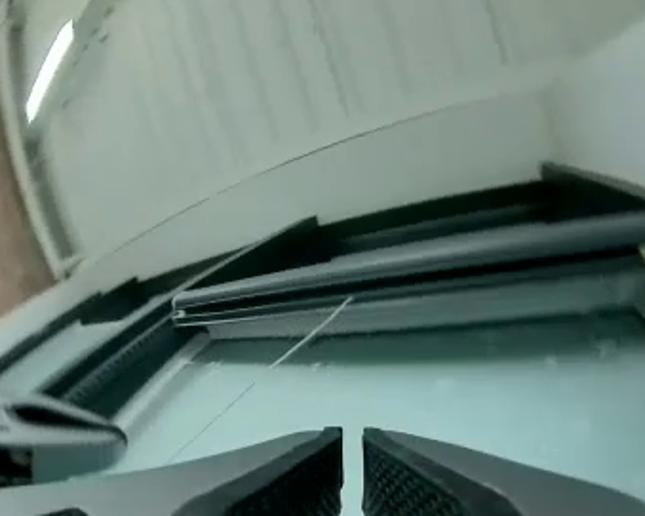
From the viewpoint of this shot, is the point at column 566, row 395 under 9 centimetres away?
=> No.
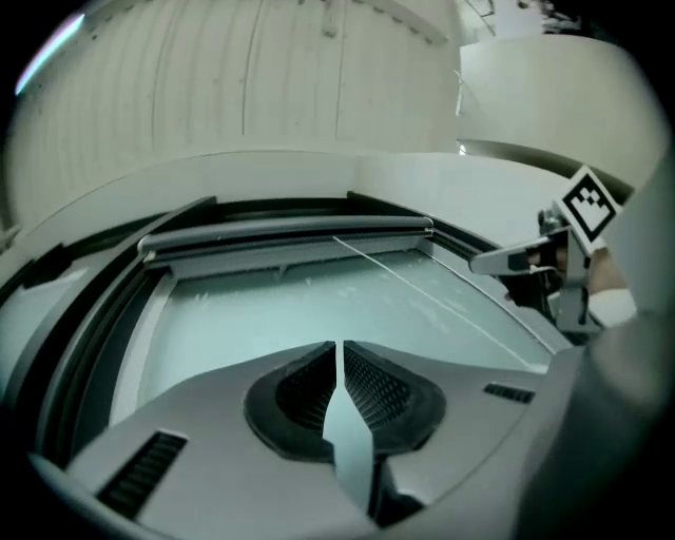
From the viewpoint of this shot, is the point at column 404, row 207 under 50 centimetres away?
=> No.
